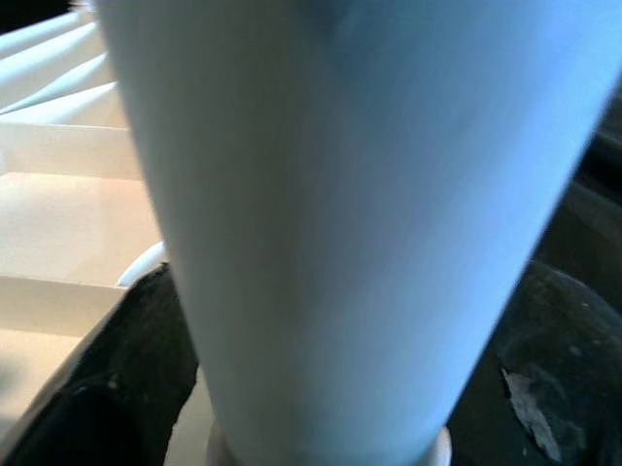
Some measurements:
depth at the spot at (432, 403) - 7 cm
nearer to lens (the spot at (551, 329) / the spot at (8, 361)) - the spot at (551, 329)
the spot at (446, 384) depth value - 7 cm
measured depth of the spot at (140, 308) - 7 cm
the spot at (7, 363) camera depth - 13 cm
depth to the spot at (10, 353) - 14 cm
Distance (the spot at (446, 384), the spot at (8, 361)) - 14 cm
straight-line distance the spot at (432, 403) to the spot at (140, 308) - 5 cm
